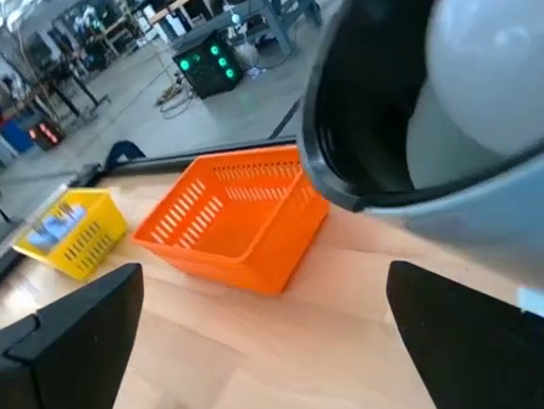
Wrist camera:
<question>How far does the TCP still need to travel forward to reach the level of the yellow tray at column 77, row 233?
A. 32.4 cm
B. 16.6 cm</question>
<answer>A</answer>
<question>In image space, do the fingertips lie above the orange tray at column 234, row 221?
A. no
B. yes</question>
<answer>A</answer>
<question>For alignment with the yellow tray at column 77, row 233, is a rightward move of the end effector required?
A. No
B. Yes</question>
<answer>A</answer>
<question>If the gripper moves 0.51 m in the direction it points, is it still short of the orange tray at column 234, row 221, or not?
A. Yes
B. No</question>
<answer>B</answer>
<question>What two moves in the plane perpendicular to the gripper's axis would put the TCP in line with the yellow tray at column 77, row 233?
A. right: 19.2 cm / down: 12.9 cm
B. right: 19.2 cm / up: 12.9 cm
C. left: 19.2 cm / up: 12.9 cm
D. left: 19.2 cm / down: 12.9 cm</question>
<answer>D</answer>
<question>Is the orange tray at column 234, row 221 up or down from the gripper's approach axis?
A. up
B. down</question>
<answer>B</answer>
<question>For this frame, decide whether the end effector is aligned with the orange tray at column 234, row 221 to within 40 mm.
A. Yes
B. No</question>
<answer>B</answer>
